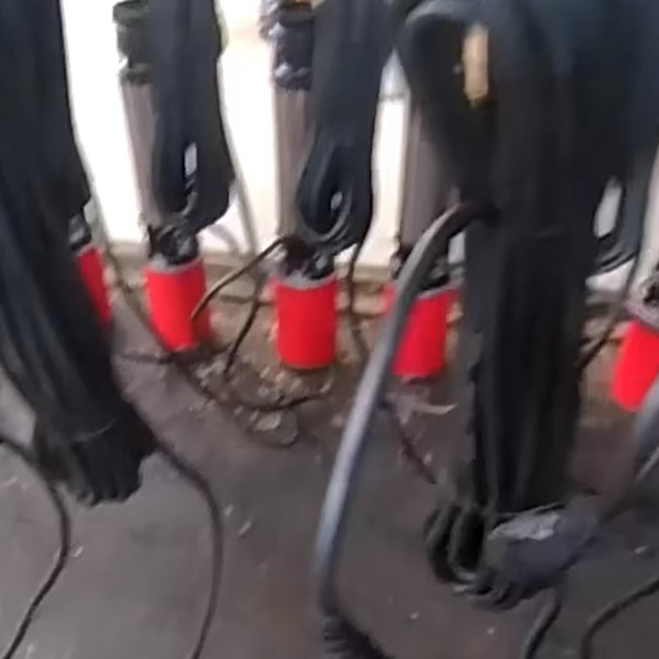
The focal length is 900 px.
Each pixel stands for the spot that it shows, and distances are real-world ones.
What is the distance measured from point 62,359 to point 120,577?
0.50m

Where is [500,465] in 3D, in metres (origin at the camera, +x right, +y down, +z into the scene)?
(0.073, 0.060, 0.405)

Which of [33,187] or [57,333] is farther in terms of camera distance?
[57,333]

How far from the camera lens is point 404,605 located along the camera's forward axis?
887 mm

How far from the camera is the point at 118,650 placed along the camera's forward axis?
2.723 ft

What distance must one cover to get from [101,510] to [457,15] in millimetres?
757

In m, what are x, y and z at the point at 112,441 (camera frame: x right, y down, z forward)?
(-0.121, 0.062, 0.489)

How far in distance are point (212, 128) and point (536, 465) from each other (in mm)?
432

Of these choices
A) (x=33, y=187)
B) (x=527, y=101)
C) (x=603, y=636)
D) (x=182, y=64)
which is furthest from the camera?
(x=603, y=636)

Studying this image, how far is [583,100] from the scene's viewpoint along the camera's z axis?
0.28 meters

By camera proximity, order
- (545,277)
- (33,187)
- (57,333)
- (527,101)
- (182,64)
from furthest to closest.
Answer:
1. (182,64)
2. (57,333)
3. (33,187)
4. (545,277)
5. (527,101)

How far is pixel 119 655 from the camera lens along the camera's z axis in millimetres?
828

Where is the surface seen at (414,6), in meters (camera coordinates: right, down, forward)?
(0.024, -0.094, 0.266)

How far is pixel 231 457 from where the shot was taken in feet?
3.29

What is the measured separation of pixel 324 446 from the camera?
3.335 feet

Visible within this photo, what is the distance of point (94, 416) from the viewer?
46.7cm

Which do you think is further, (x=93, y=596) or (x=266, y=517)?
(x=266, y=517)

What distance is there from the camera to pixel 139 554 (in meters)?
0.88

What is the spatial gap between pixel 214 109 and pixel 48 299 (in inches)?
13.92

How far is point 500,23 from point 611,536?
25.60 inches

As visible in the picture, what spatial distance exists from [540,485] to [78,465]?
25.0 cm

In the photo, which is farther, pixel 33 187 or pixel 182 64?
pixel 182 64

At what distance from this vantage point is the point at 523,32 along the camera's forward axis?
0.856 ft
